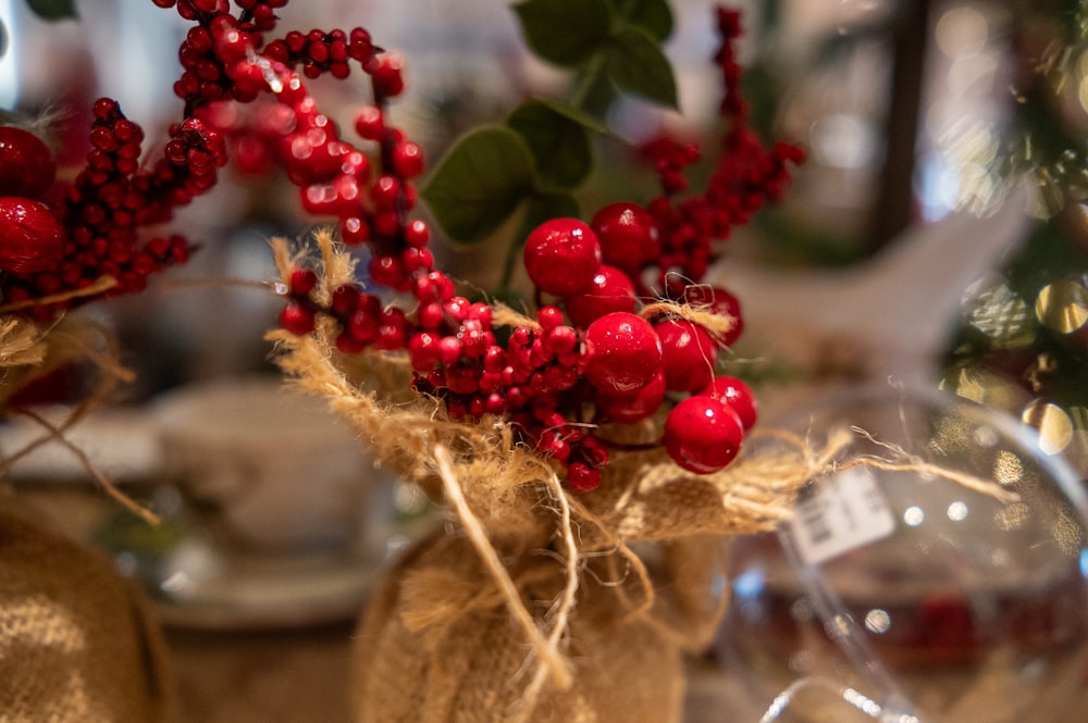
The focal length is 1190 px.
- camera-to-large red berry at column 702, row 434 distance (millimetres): 258
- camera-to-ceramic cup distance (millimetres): 417
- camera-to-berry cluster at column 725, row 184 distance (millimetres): 308
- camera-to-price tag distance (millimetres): 324
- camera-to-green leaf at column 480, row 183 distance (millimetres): 293
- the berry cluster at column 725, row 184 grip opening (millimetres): 36
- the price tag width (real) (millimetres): 27
